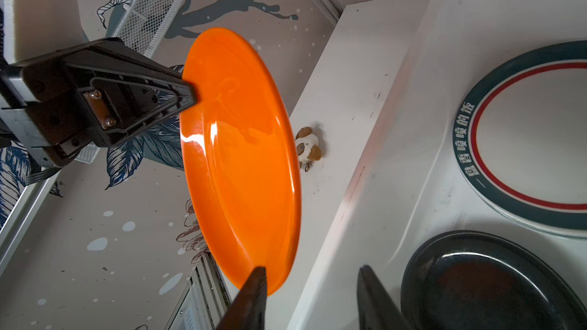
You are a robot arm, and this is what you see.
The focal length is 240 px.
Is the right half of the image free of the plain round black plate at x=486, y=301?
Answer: no
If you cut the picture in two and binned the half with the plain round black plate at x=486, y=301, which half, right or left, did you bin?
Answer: right
